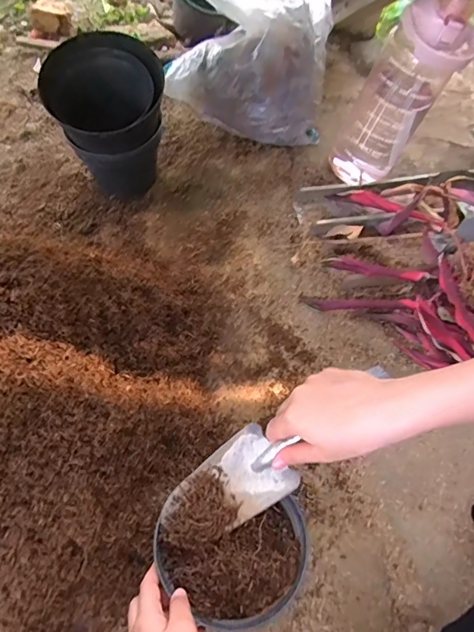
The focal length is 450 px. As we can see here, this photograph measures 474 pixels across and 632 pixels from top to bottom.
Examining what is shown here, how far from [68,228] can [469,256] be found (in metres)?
0.633

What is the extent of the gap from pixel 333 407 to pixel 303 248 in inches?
16.55

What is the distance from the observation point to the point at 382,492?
0.565 m

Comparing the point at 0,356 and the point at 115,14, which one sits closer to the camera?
the point at 0,356

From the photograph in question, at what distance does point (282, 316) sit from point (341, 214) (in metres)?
0.222

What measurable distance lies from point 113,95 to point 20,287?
15.54 inches

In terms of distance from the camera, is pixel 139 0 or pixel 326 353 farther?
pixel 139 0

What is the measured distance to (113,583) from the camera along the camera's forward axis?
0.489 m

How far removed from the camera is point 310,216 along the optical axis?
0.779m

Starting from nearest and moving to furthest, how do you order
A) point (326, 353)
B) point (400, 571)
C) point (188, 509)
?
1. point (188, 509)
2. point (400, 571)
3. point (326, 353)

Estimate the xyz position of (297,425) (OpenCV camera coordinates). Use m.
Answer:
(0.051, 0.093, 0.378)

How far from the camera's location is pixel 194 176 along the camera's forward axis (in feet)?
2.645

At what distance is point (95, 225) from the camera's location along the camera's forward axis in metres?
0.768

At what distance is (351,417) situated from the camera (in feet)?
1.189

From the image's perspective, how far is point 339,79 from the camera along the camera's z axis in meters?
0.988

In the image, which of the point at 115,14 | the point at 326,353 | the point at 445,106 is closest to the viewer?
the point at 326,353

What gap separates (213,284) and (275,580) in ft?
1.396

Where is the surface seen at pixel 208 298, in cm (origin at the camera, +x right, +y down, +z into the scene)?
(-4.4, -2.6, 69.9)

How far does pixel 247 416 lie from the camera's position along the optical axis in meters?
0.606

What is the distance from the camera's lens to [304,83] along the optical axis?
802mm

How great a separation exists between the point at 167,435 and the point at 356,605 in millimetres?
292

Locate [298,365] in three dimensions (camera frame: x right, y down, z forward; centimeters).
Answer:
(8.8, 7.1, 64.7)

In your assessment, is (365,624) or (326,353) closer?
(365,624)
